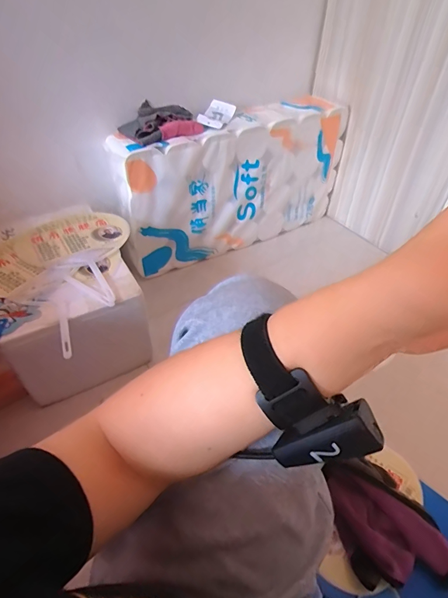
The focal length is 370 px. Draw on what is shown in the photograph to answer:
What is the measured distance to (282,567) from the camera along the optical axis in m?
0.322

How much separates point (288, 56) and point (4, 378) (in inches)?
47.92

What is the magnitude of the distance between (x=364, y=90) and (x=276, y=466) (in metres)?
0.986

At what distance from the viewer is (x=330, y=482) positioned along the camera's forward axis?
0.591 metres

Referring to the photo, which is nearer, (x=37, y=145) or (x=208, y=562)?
(x=208, y=562)

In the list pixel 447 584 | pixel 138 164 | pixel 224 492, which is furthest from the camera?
pixel 138 164

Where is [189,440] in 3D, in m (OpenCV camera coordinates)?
(-0.023, 0.093, 0.240)

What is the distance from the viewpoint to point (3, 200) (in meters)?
0.751

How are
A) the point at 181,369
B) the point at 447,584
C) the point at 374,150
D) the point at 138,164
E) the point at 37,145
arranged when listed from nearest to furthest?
the point at 181,369 < the point at 447,584 < the point at 37,145 < the point at 138,164 < the point at 374,150

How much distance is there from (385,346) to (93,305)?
519 millimetres

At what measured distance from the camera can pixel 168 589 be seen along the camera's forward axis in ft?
1.014

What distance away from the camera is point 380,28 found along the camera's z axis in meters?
0.863

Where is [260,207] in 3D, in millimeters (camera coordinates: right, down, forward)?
(99, -250, 1007)

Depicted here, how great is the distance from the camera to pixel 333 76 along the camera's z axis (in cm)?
98.8

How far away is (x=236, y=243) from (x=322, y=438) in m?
0.837

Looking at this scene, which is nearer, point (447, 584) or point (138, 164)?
point (447, 584)

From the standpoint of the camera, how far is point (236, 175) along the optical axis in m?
0.910

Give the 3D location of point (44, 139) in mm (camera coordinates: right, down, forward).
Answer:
(-322, -287, 653)

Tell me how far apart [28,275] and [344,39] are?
0.930 m

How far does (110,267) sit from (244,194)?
17.10 inches

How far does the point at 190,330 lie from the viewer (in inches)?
12.93

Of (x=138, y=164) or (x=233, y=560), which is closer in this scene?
(x=233, y=560)

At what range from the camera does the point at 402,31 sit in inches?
32.89
